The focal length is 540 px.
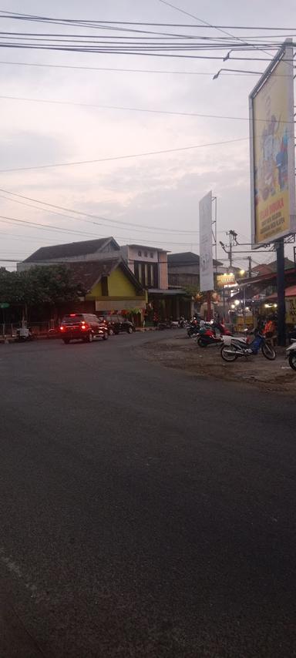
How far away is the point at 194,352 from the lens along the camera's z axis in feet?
74.2

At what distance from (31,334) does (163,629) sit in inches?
1424

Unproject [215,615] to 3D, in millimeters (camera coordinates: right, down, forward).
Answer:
(387, 1644, 3094)

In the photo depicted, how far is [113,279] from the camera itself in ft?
169

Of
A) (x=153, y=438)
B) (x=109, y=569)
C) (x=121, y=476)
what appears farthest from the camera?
(x=153, y=438)

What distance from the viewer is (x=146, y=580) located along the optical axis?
3.48 meters

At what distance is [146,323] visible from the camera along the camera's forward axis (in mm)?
59156

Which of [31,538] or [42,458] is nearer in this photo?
[31,538]

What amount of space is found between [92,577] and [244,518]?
57.9 inches

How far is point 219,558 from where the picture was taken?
3773 mm

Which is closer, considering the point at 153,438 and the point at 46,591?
the point at 46,591

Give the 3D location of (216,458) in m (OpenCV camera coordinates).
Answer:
(0.78, 1.48, 6.17)

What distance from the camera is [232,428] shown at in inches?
306

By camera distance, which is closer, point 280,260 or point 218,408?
point 218,408

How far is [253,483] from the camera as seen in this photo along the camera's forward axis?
5.29 meters

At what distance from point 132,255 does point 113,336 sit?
22.4 meters

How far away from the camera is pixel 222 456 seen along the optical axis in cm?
623

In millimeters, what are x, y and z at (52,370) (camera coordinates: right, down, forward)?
(-2796, 1202, 15703)

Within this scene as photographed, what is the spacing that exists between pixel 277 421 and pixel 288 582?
497 centimetres

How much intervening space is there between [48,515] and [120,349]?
20.2 meters

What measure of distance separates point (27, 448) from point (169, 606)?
3915 mm

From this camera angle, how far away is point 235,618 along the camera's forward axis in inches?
121

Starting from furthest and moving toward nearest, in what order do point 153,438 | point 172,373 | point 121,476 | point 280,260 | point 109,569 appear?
point 280,260 > point 172,373 > point 153,438 > point 121,476 > point 109,569
